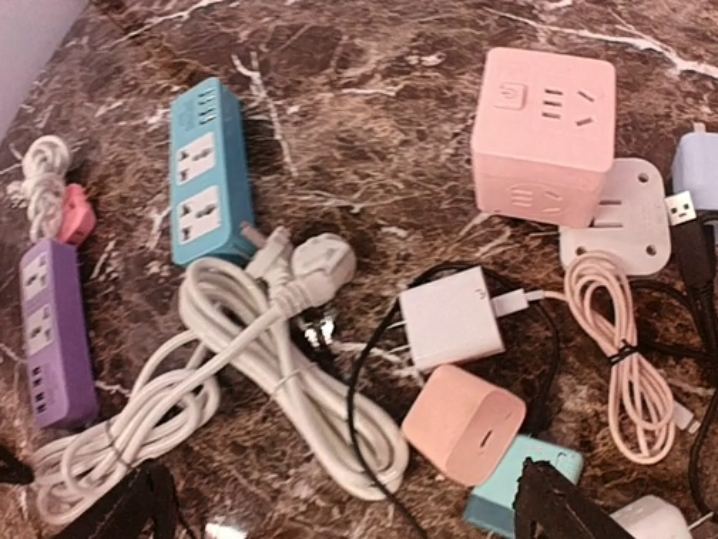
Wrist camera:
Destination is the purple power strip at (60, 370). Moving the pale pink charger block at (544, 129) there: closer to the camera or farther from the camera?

Farther

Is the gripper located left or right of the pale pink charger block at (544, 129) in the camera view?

Left

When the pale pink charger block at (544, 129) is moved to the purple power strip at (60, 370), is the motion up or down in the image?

Down

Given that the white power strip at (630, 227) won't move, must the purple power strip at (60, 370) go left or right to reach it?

Right

